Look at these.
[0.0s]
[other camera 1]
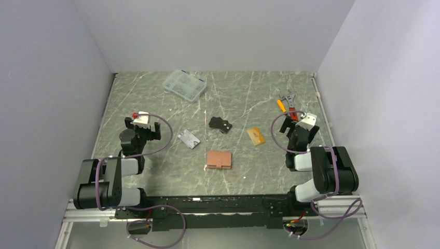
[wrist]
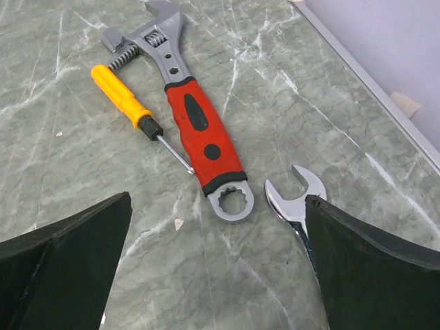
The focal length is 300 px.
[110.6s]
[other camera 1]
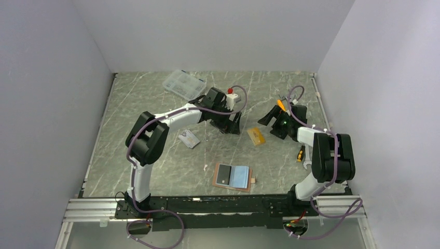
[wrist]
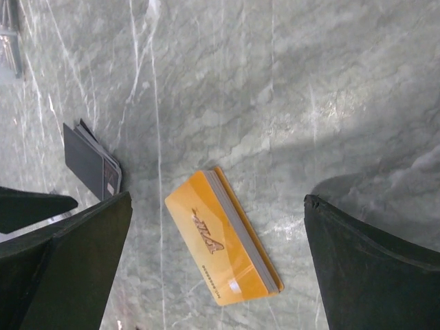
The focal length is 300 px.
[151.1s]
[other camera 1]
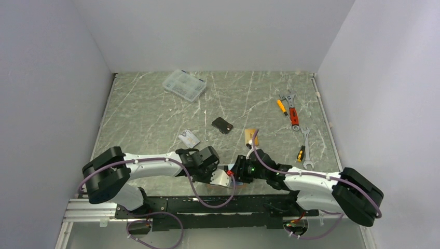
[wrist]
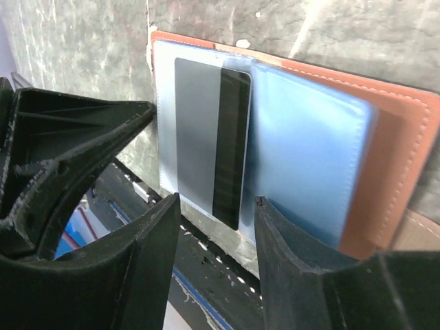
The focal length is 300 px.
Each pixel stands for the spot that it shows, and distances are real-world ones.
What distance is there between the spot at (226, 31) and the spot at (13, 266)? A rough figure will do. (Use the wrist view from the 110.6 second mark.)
about 14 cm
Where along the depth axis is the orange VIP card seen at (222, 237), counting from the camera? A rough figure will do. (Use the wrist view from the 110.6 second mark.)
about 19 cm
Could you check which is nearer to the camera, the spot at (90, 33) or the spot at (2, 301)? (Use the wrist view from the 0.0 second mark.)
the spot at (2, 301)
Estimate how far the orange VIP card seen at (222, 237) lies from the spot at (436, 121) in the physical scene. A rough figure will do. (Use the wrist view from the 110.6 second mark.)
about 13 cm
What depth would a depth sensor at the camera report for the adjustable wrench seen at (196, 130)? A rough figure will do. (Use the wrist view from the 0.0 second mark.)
about 24 cm
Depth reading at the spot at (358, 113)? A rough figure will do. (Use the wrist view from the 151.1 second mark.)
about 10 cm
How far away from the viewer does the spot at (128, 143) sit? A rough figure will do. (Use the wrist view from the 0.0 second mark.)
about 25 cm
